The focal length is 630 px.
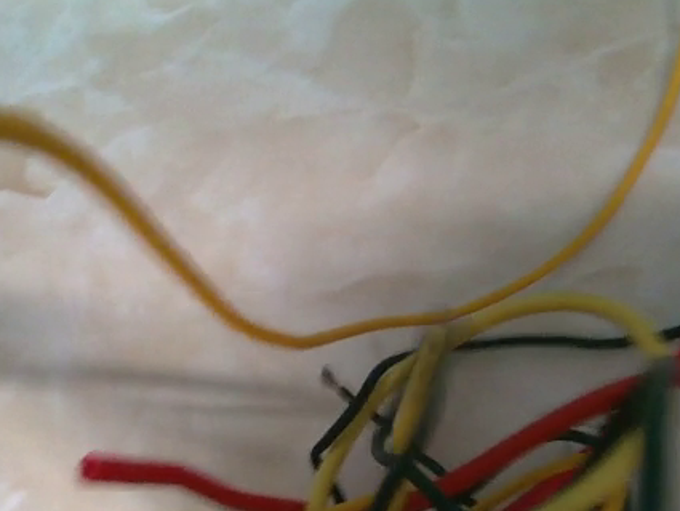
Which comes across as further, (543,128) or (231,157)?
(231,157)

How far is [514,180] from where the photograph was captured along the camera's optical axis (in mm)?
118

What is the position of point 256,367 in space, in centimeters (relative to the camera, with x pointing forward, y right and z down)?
(12.7, -1.7, 2.3)

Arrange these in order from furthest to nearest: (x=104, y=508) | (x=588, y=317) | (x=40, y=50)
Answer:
(x=40, y=50), (x=104, y=508), (x=588, y=317)

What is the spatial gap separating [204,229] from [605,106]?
0.083 meters

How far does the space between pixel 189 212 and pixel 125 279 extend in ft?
0.072

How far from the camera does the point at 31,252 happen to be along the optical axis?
6.10 inches

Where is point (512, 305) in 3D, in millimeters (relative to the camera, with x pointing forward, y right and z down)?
(113, 31, 9)

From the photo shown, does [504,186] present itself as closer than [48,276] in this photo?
Yes

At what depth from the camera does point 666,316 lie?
10.5 cm

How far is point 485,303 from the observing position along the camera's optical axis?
115 mm

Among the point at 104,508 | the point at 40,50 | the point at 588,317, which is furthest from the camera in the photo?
the point at 40,50

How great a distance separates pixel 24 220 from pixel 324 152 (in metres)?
0.082

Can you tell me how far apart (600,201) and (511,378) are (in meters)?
0.035

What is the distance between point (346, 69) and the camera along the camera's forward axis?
0.136 metres

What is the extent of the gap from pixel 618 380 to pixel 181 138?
10.4 cm

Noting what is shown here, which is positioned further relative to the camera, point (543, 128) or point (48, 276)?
point (48, 276)

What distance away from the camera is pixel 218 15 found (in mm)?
150

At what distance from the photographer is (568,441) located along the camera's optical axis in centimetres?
10.5

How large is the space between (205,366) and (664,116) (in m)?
0.099

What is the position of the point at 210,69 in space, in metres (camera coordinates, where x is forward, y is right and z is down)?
(0.148, -0.030, -0.043)

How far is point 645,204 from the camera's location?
11.0cm

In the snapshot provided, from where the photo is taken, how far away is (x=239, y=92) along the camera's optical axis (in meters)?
0.144
